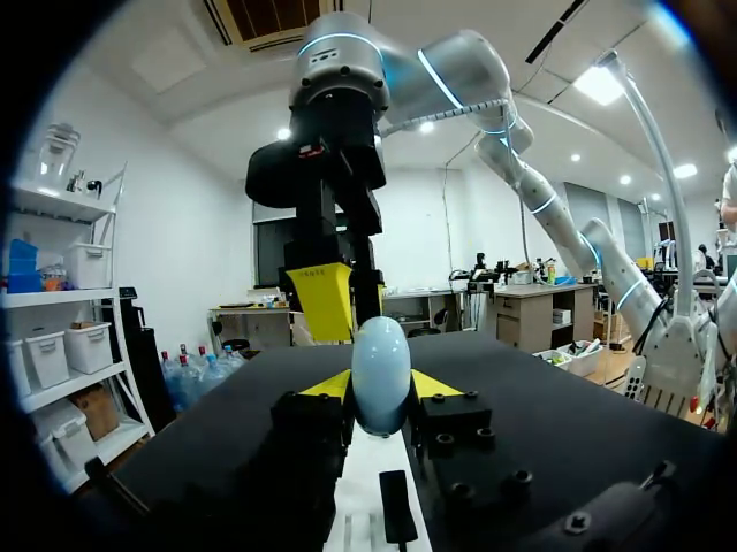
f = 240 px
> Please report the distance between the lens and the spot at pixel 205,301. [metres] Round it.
Roughly 2.16 metres.
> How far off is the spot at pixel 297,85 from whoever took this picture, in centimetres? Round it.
Roughly 15 centimetres.
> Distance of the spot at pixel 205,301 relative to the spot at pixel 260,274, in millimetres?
Roughly 955 millimetres.
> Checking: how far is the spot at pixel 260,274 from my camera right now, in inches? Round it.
Roughly 118 inches.
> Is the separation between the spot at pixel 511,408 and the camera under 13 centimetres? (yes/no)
No.
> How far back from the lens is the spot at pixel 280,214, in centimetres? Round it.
Roughly 302 centimetres.
